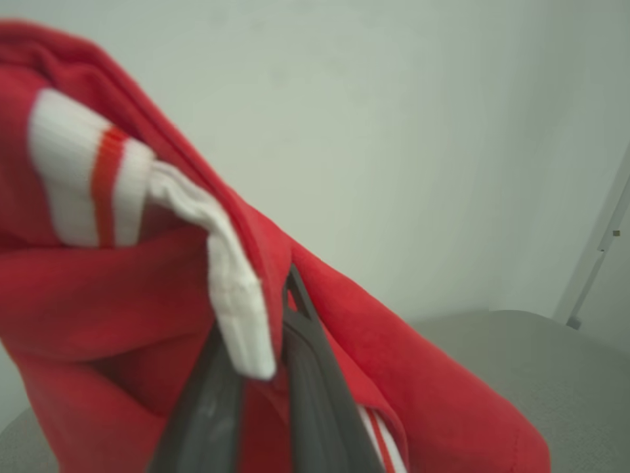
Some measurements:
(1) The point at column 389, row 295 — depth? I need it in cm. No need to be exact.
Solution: 57 cm.
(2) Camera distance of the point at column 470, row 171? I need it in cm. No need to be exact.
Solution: 56 cm.
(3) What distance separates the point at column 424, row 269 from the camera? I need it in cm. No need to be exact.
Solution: 59 cm.
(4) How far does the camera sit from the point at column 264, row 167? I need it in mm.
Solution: 389 mm.
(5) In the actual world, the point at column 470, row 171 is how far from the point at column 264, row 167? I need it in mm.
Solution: 355 mm.
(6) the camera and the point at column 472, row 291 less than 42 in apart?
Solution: Yes.
